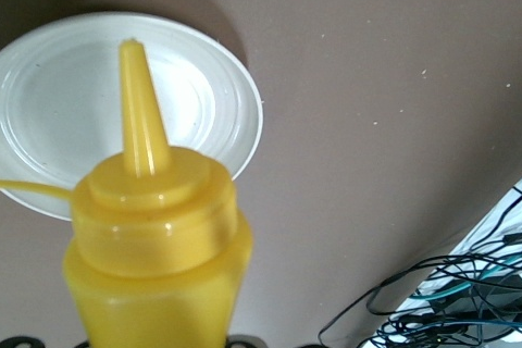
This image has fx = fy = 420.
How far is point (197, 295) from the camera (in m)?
0.096
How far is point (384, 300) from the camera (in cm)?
76.9
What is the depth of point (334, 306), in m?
0.731
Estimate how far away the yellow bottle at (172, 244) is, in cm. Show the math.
Real size ~ 4.3 cm
Edge pixels: (72, 218), (245, 264)
Size in pixels = sqrt((245 - 72)**2 + (264 - 218)**2) = 179 px
Depth = focal length * real size / size in pixels = 420 * 4.3 / 179 = 10.1 cm
